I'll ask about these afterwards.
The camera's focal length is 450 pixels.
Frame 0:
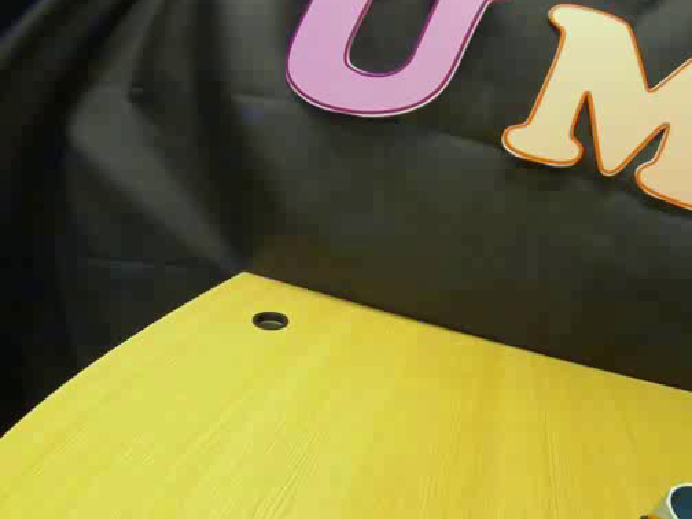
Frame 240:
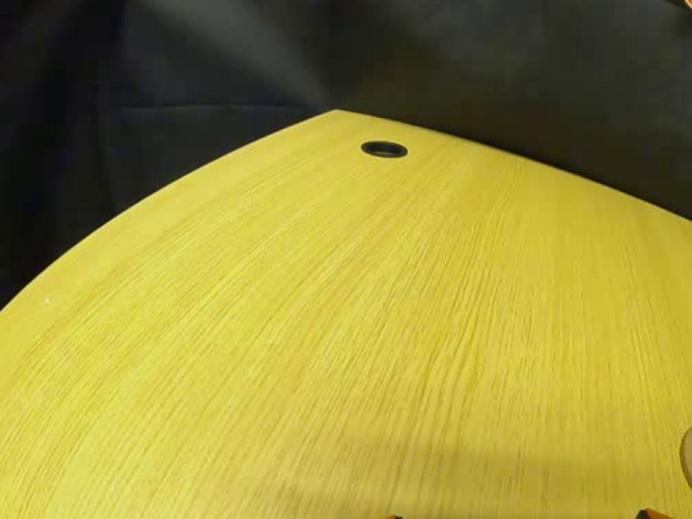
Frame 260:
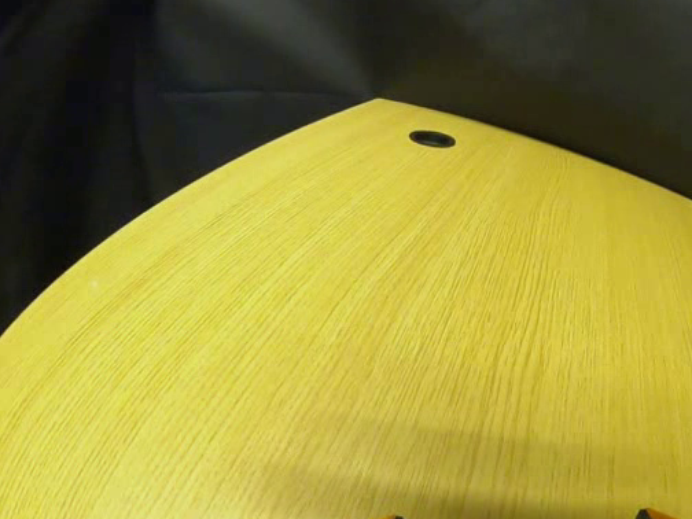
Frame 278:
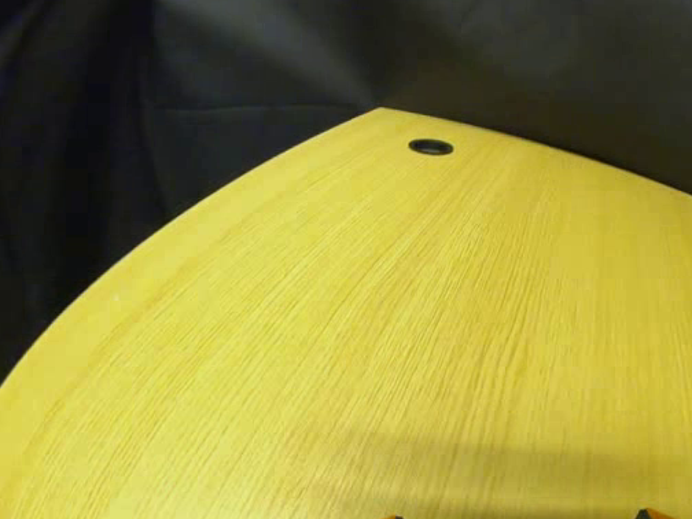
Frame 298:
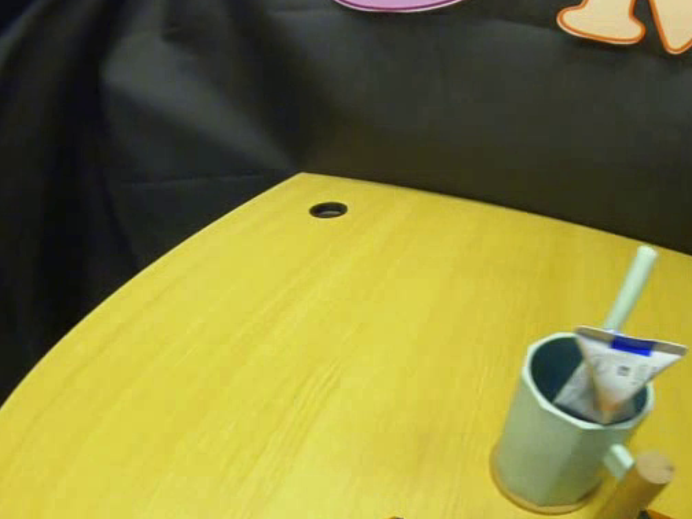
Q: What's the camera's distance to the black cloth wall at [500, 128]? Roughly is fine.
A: Close to 58 centimetres.
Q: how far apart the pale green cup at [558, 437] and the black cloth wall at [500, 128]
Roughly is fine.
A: 52 centimetres
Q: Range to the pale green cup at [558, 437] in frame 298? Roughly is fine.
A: The pale green cup at [558, 437] in frame 298 sits about 19 centimetres away.
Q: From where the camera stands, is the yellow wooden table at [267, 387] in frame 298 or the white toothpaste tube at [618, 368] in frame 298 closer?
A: That would be the white toothpaste tube.
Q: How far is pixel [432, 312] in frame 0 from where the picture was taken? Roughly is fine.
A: Roughly 68 centimetres.
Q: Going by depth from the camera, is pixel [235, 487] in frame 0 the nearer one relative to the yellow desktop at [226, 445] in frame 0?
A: yes
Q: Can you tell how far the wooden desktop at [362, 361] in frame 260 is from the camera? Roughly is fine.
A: It's 21 centimetres away.
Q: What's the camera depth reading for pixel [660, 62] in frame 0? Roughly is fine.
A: The camera is 47 centimetres from pixel [660, 62] in frame 0.
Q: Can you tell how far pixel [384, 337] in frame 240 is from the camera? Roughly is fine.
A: The camera is 24 centimetres from pixel [384, 337] in frame 240.
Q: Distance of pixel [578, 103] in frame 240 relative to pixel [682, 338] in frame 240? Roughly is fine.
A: It comes to 38 centimetres.
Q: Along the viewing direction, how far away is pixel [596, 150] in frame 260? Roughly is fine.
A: 51 centimetres, roughly.
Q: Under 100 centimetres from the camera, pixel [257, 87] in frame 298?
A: yes
